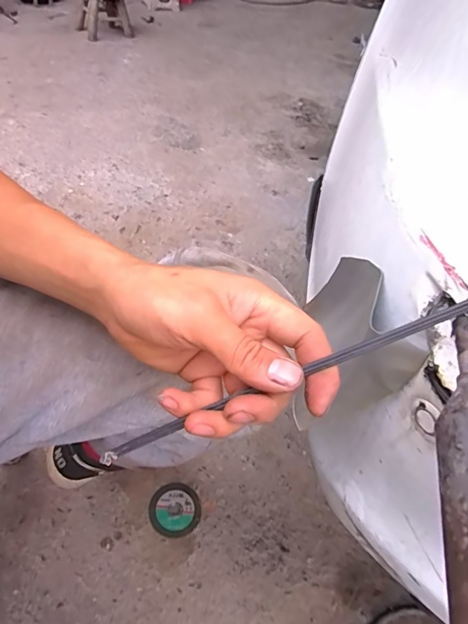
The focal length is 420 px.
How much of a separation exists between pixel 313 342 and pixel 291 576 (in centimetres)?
58.3

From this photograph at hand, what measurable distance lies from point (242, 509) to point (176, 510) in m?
0.11

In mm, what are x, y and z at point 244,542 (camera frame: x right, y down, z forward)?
(10, 367, 686)

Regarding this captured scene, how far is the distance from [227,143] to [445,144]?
1460mm

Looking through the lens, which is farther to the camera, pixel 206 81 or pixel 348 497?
pixel 206 81

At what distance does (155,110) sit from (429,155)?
174.4 cm

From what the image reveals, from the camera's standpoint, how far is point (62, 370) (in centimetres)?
31.8

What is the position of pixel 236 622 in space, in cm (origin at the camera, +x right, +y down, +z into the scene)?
(-0.4, 44.4, 61.7)

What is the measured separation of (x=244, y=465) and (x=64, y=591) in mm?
341

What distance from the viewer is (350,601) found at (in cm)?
66.2

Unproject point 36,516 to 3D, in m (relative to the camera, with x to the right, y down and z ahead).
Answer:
(-0.320, 0.327, 0.641)

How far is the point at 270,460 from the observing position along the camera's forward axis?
0.79 metres

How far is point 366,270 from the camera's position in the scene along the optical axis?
0.32 m

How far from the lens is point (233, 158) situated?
1.55m

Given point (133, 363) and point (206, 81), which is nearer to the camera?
point (133, 363)

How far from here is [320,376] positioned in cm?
22.9

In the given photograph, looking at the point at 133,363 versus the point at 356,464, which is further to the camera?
the point at 356,464

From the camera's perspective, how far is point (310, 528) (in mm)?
721

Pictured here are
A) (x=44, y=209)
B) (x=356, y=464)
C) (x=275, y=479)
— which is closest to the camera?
(x=44, y=209)

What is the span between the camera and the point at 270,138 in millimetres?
1699

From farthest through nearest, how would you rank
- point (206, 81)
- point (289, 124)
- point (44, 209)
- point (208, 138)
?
1. point (206, 81)
2. point (289, 124)
3. point (208, 138)
4. point (44, 209)

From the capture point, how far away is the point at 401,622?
0.66 m

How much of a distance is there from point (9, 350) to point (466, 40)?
389 mm
